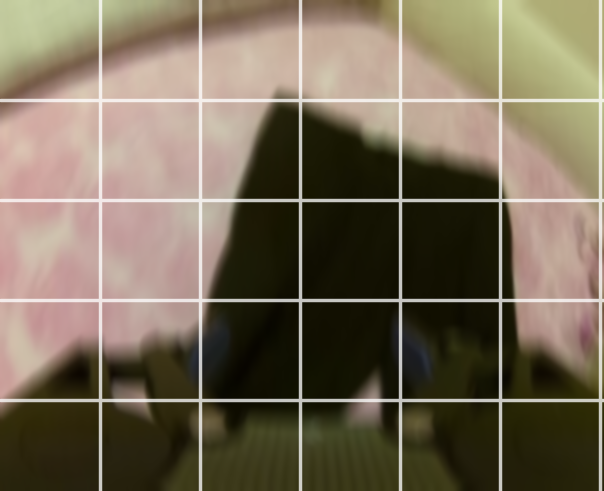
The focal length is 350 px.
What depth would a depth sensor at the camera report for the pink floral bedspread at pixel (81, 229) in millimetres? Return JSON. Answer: {"estimate_mm": 346}
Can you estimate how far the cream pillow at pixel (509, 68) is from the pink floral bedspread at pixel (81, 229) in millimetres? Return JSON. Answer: {"estimate_mm": 953}
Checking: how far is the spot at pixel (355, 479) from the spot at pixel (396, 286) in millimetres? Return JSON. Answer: {"estimate_mm": 369}
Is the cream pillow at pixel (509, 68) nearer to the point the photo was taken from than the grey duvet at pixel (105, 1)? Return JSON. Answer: {"estimate": false}
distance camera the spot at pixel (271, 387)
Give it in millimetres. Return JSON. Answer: {"estimate_mm": 311}
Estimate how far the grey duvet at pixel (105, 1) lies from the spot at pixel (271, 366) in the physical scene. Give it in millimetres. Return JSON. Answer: {"estimate_mm": 614}
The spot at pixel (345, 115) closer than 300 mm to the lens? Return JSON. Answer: {"estimate": false}
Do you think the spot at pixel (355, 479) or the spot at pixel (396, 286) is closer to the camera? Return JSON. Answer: {"estimate": "spot at pixel (355, 479)"}
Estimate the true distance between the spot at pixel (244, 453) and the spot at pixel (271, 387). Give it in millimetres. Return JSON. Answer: {"estimate_mm": 274}
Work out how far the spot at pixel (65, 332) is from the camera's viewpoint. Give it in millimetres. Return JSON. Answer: {"estimate_mm": 286}
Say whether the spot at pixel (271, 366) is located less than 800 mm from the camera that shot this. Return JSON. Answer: {"estimate": true}
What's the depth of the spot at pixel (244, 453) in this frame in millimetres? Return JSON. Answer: {"estimate_mm": 55}
